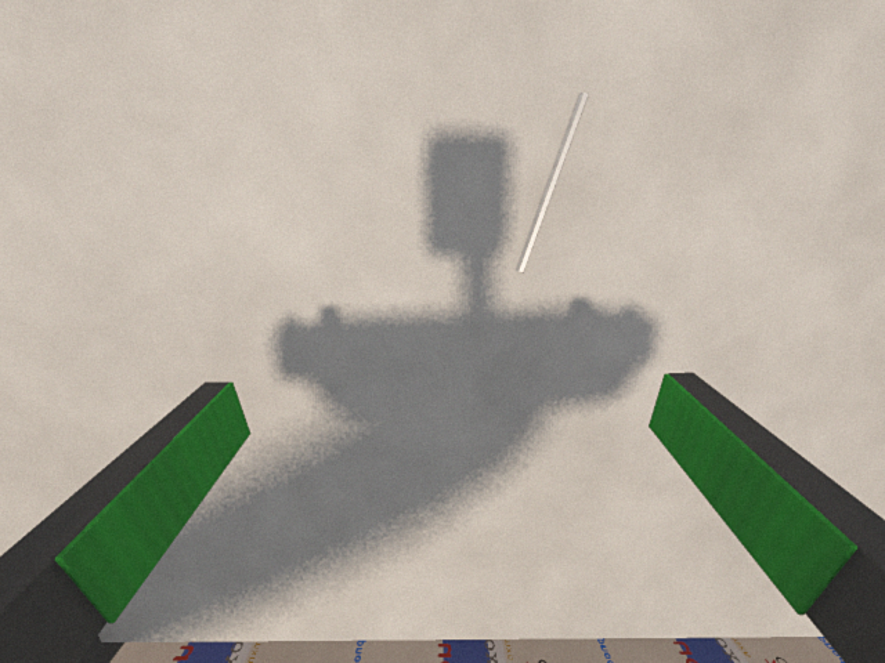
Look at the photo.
- TCP lateral offset to point (813, 383): Right by 183 millimeters.
- TCP lateral offset to the driver bit: Right by 44 millimeters.
- TCP lateral offset to point (779, 250): Right by 149 millimeters.
- TCP lateral offset to point (252, 402): Left by 89 millimeters.
- remaining stroke from the jaw tips to the driver bit: 84 millimeters.
